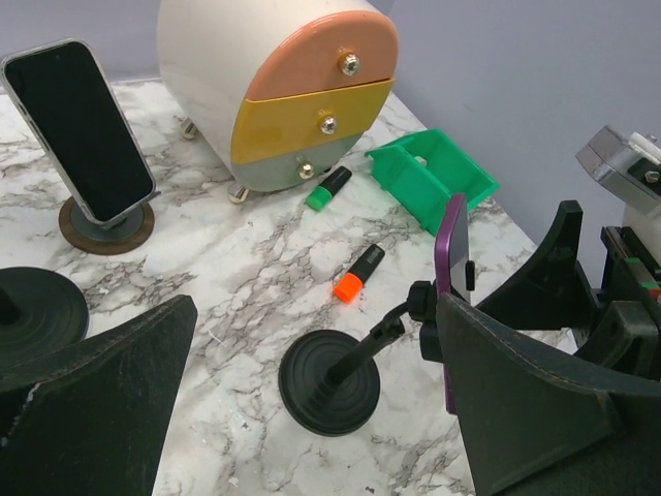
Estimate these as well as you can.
(1) Which is the closer of the two, the spot at (555, 253) or the spot at (202, 477)?
Solution: The spot at (555, 253).
(2) Which is the closer of the two, the spot at (622, 164) or the spot at (61, 477)?
Solution: The spot at (61, 477).
(3) Which is the closer of the two, the spot at (240, 43) or the spot at (459, 61)?
Solution: The spot at (240, 43).
